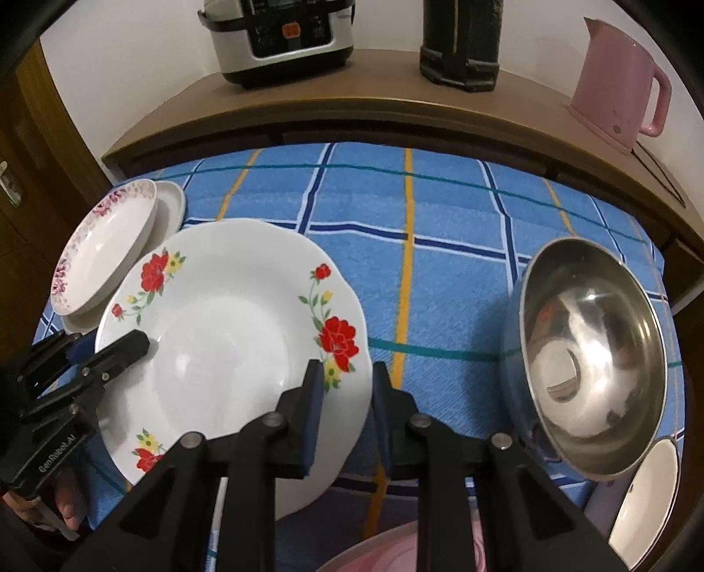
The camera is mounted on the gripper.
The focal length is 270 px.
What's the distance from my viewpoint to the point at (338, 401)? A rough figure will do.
12 cm

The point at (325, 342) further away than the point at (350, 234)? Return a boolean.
false

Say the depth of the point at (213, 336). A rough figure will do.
15 cm

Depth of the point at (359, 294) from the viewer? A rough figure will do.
17 cm

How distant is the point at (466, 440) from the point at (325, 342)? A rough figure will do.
8 cm

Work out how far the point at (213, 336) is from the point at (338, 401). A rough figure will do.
9 cm

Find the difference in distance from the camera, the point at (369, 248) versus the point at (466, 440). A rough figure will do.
11 cm

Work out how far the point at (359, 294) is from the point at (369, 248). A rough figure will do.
4 cm

